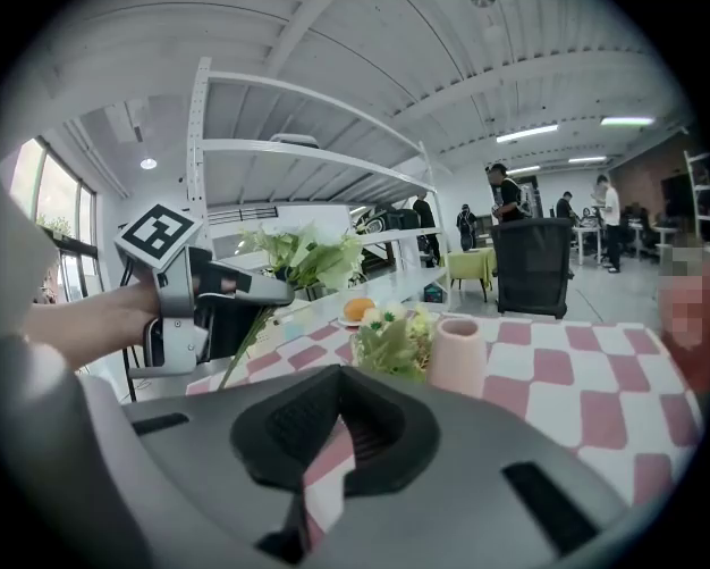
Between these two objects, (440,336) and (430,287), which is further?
(430,287)

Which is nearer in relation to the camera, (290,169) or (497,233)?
(290,169)

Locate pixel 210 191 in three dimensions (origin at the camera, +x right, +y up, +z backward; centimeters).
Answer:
(-72.1, 47.2, -63.5)

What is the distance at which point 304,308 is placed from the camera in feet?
1.96

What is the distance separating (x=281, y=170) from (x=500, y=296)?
60.59 inches

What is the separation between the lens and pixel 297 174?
0.81m

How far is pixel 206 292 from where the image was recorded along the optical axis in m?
0.13

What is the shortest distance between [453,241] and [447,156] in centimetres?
220.3

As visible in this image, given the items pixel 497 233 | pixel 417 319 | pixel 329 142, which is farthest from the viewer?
pixel 329 142

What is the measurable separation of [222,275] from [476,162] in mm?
5679

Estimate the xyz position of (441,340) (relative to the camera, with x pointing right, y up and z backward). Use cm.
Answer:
(7.1, -4.5, -13.0)

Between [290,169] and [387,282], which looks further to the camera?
[387,282]

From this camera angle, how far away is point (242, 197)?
2.744 feet

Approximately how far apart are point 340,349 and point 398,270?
1832 mm

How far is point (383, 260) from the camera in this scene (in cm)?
485.1

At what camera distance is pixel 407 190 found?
146.8 centimetres

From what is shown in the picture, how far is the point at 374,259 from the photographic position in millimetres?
4691

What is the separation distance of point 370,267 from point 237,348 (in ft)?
14.47

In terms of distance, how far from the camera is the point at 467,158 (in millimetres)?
3326

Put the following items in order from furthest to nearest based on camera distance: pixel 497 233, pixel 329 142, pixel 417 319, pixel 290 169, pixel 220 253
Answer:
pixel 220 253 > pixel 329 142 > pixel 497 233 > pixel 290 169 > pixel 417 319

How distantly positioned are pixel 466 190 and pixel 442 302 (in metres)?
3.75

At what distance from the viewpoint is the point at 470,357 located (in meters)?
0.11

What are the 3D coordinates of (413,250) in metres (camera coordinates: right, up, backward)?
(0.725, 0.421, -2.060)
